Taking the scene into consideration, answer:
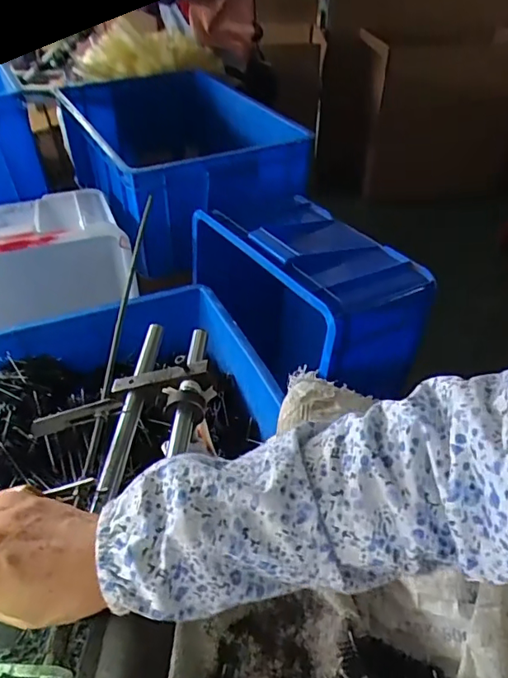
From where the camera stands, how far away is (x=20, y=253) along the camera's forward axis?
871 mm

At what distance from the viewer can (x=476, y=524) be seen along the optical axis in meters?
0.27

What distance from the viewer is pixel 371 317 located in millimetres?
804

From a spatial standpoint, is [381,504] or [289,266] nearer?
[381,504]

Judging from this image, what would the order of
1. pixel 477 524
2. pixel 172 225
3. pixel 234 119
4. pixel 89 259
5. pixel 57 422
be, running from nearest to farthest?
pixel 477 524 < pixel 57 422 < pixel 89 259 < pixel 172 225 < pixel 234 119

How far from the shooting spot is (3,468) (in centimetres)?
66.7

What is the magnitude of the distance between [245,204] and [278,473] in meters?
0.79

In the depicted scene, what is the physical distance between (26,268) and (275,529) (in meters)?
0.75

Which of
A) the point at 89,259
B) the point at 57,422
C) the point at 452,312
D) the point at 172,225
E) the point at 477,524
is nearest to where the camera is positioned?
the point at 477,524

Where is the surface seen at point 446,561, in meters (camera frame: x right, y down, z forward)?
(0.103, 0.119, 0.281)

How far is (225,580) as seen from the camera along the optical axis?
284 mm

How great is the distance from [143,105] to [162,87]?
0.09 m

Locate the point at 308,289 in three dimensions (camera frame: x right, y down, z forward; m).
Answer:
(0.079, -0.073, 0.768)

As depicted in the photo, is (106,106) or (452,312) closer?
(106,106)

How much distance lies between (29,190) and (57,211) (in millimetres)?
135

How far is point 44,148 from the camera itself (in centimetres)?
163.2

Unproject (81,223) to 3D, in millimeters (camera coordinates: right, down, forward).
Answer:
(-316, -212, 962)

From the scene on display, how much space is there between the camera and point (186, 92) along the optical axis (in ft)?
4.01

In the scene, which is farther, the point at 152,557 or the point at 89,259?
the point at 89,259

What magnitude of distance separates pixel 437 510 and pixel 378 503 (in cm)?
3.2

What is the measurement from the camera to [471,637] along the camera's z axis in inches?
15.60

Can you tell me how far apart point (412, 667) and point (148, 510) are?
0.25m

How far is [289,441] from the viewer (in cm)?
30.5
